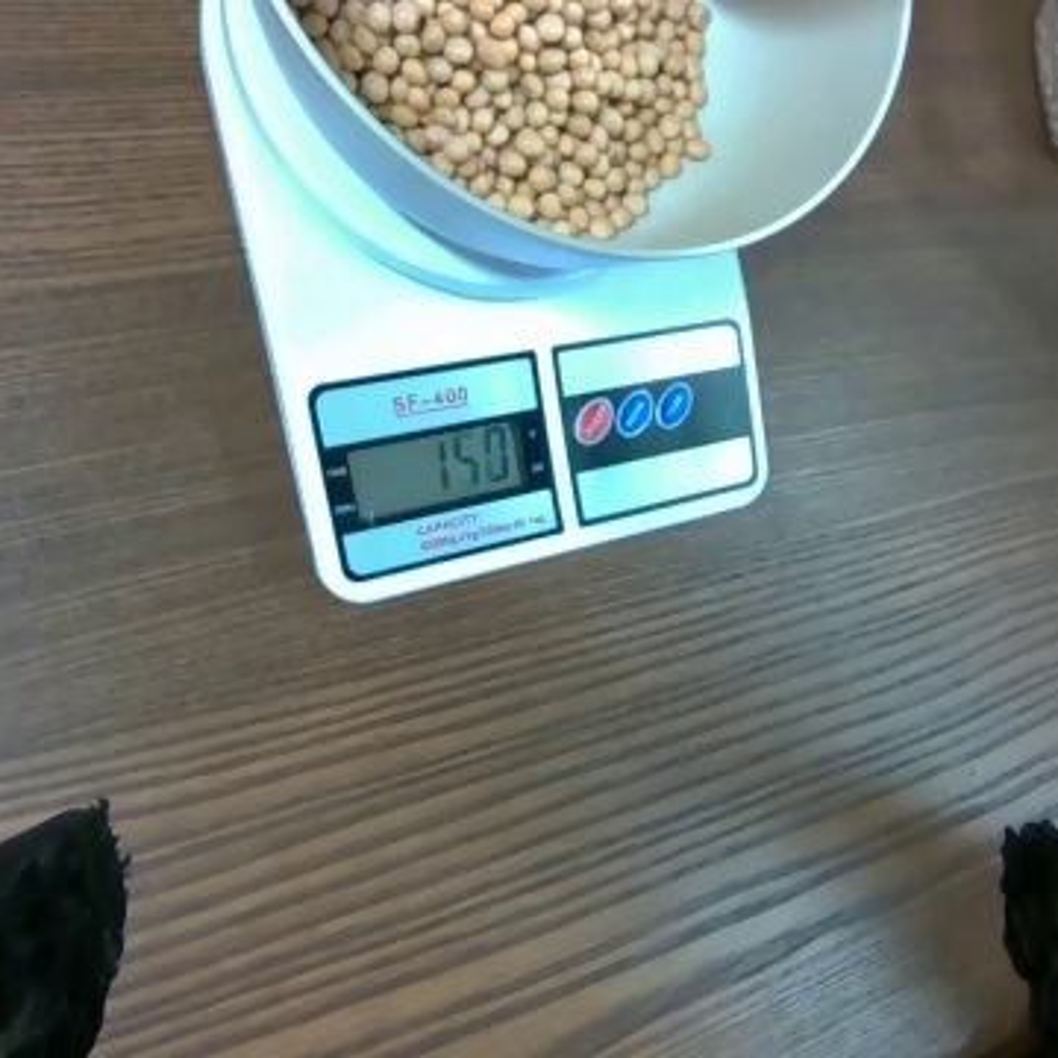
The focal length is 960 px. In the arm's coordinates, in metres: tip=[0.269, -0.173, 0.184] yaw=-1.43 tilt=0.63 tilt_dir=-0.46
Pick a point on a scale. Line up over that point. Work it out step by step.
Scale: at (521, 401)
Where the gripper would land: (321, 678)
Offset right in the picture ≈ 0.052 m
Offset up in the picture ≈ 0.083 m
Picture right, in the arm's axes = (cos(yaw), sin(yaw)) = (cos(-1.43), sin(-1.43)) = (0.140, -0.990)
Picture up, in the arm's axes = (-sin(yaw), cos(yaw)) = (0.990, 0.140)
Move = offset right × picture right + offset up × picture up = 0.052 × (0.140, -0.990) + 0.083 × (0.990, 0.140) = (0.089, -0.040) m
Goal = tip + move = (0.269, -0.173) + (0.089, -0.040) = (0.358, -0.213) m
Distance to move = √(0.089² + (-0.040)²) = 0.098 m
Lined up already (within 0.02 m)? 0.098 ≥ 0.02, so no
